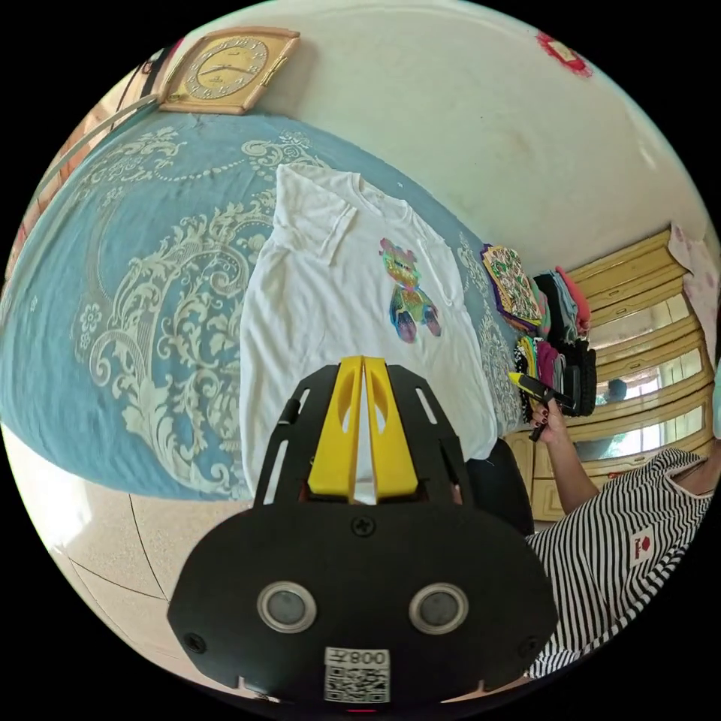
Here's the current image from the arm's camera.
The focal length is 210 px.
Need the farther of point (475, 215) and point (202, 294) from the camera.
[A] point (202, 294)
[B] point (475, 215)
[B]
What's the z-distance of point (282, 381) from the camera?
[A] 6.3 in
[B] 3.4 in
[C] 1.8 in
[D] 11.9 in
[D]
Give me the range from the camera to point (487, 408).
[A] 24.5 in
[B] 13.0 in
[A]
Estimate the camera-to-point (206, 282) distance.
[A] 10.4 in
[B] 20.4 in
[A]
